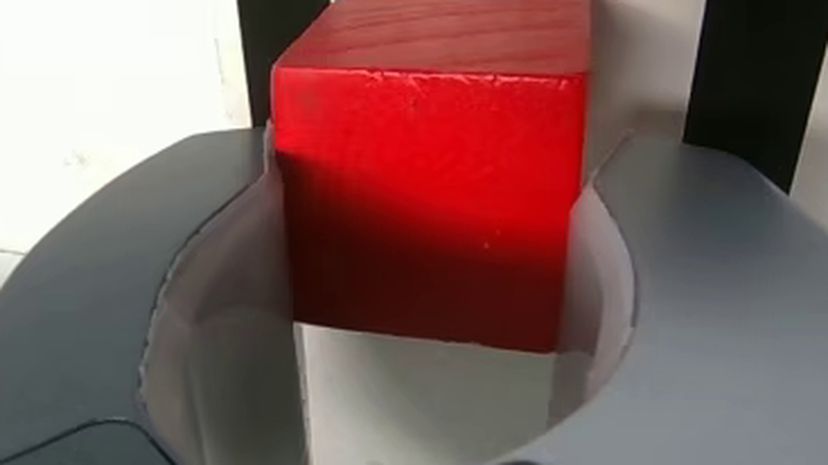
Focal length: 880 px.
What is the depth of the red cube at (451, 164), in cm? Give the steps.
True span: about 3.9 cm
Edges: (277, 152), (581, 173)
Span in the image = sqrt((581 - 277)^2 + (173 - 152)^2) = 305 px
Distance = focal length * true span / span in the image = 880 * 3.9 / 305 = 11.3 cm
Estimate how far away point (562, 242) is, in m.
0.112
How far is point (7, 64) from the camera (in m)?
0.188
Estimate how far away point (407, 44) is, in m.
0.121
